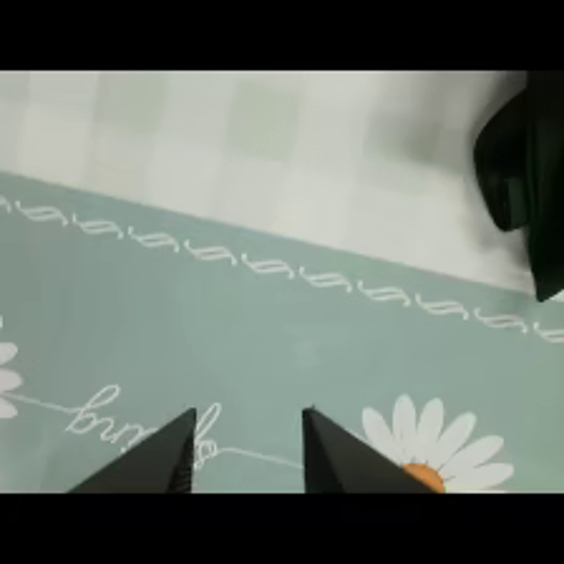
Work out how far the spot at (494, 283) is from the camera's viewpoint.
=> about 0.341 m
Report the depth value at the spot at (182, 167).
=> about 0.344 m
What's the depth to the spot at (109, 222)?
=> about 0.352 m
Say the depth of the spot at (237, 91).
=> about 0.336 m
